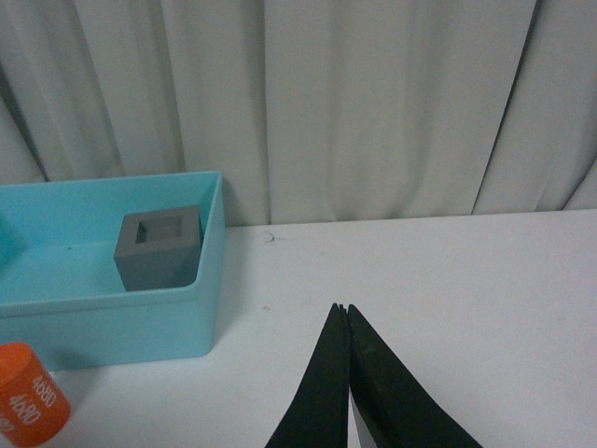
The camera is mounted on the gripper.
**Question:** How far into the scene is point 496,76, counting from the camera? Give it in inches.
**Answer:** 17.3 in

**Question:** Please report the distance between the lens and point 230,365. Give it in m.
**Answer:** 0.372 m

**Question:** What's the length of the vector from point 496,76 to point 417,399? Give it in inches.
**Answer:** 18.9 in

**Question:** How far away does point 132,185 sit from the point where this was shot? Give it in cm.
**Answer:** 50.2 cm

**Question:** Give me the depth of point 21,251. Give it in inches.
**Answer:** 20.8 in

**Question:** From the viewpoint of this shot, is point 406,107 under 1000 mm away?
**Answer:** yep

